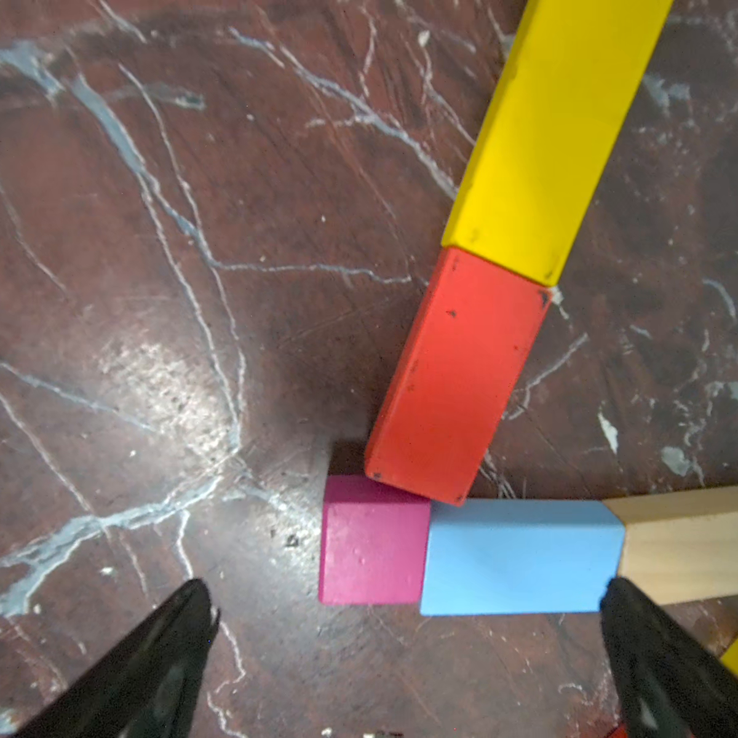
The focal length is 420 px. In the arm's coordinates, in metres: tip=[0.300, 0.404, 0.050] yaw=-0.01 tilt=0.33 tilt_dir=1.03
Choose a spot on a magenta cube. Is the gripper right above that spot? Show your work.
Magenta cube: at (372, 543)
Where the gripper would land: (394, 542)
Gap right in the image ≈ -0.006 m
Gap up in the image ≈ 0.000 m
Image right, in the arm's axes = (cos(yaw), sin(yaw)) = (cos(-0.01), sin(-0.01)) = (1.000, -0.010)
Image up, in the arm's axes = (-sin(yaw), cos(yaw)) = (0.010, 1.000)
Move = gap right × image right + gap up × image up = -0.006 × (1.000, -0.010) + 0.000 × (0.010, 1.000) = (-0.006, 0.000) m
Goal = tip + move = (0.300, 0.404) + (-0.006, 0.000) = (0.294, 0.404) m
Length of the move = √((-0.006)² + 0.000²) = 0.006 m
Lined up (within 0.02 m)? 0.006 < 0.02, so yes
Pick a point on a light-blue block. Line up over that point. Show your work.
Light-blue block: at (519, 556)
Where the gripper would land: (394, 542)
Gap right in the image ≈ 0.037 m
Gap up in the image ≈ -0.008 m
Image right, in the arm's axes = (cos(yaw), sin(yaw)) = (cos(-0.01), sin(-0.01)) = (1.000, -0.010)
Image up, in the arm's axes = (-sin(yaw), cos(yaw)) = (0.010, 1.000)
Move = gap right × image right + gap up × image up = 0.037 × (1.000, -0.010) + (-0.008) × (0.010, 1.000) = (0.037, -0.008) m
Goal = tip + move = (0.300, 0.404) + (0.037, -0.008) = (0.337, 0.396) m
Length of the move = √(0.037² + (-0.008)²) = 0.038 m
Already lined up (within 0.02 m)? 0.038 ≥ 0.02, so no
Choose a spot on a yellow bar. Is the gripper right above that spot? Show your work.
Yellow bar: at (551, 128)
Where the gripper would land: (394, 542)
Gap right in the image ≈ 0.036 m
Gap up in the image ≈ 0.099 m
Image right, in the arm's axes = (cos(yaw), sin(yaw)) = (cos(-0.01), sin(-0.01)) = (1.000, -0.010)
Image up, in the arm's axes = (-sin(yaw), cos(yaw)) = (0.010, 1.000)
Move = gap right × image right + gap up × image up = 0.036 × (1.000, -0.010) + 0.099 × (0.010, 1.000) = (0.037, 0.099) m
Goal = tip + move = (0.300, 0.404) + (0.037, 0.099) = (0.337, 0.503) m
Length of the move = √(0.037² + 0.099²) = 0.106 m
Lined up (within 0.02 m)? 0.106 ≥ 0.02, so no
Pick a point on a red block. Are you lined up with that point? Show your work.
Red block: at (457, 377)
Where the gripper would land: (394, 542)
Gap right in the image ≈ 0.017 m
Gap up in the image ≈ 0.044 m
Image right, in the arm's axes = (cos(yaw), sin(yaw)) = (cos(-0.01), sin(-0.01)) = (1.000, -0.010)
Image up, in the arm's axes = (-sin(yaw), cos(yaw)) = (0.010, 1.000)
Move = gap right × image right + gap up × image up = 0.017 × (1.000, -0.010) + 0.044 × (0.010, 1.000) = (0.017, 0.044) m
Goal = tip + move = (0.300, 0.404) + (0.017, 0.044) = (0.317, 0.448) m
Length of the move = √(0.017² + 0.044²) = 0.047 m
Lined up (within 0.02 m)? 0.047 ≥ 0.02, so no
